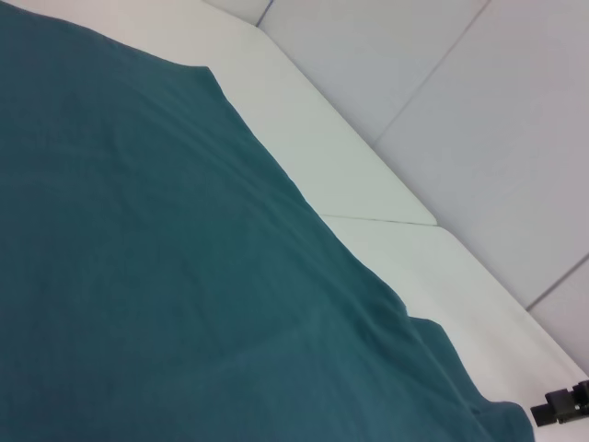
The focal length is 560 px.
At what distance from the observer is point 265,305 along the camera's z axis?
44.4 cm

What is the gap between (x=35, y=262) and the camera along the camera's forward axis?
338 mm

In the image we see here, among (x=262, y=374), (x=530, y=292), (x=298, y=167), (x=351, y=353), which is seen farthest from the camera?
(x=530, y=292)

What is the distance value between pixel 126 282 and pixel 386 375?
9.14 inches

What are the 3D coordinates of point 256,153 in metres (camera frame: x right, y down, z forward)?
(-0.037, -0.083, 0.650)

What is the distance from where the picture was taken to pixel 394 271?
0.655m

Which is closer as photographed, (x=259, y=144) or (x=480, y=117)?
(x=259, y=144)

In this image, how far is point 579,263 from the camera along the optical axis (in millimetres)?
796

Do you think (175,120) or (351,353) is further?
(175,120)

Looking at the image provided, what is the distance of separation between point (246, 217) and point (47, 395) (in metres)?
0.278

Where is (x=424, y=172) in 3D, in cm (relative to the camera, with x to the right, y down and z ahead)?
(23.0, -8.8, 94.6)

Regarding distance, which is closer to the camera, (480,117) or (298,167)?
(298,167)

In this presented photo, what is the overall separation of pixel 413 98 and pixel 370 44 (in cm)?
13.6

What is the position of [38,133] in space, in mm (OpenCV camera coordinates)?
(-192, -70, 435)

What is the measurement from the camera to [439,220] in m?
0.925

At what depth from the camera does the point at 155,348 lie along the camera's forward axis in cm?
34.3

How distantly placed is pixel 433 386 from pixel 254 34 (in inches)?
31.80

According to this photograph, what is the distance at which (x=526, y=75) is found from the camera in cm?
84.3

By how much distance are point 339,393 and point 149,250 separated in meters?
0.175

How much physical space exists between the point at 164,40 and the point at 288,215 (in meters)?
0.347

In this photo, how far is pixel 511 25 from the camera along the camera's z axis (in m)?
0.856

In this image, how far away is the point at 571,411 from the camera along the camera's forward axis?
553 mm

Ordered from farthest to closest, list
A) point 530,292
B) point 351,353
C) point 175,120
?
point 530,292 → point 175,120 → point 351,353
